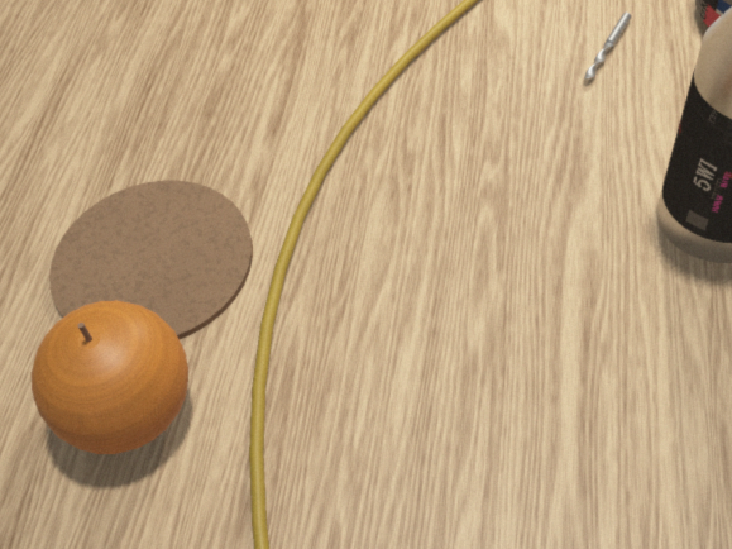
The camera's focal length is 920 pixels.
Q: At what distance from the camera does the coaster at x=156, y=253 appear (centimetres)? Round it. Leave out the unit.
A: 45
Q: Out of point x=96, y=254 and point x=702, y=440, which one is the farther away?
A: point x=96, y=254
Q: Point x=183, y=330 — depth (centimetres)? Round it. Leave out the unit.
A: 42
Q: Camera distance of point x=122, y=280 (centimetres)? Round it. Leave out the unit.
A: 44
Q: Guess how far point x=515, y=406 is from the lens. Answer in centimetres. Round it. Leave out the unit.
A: 39
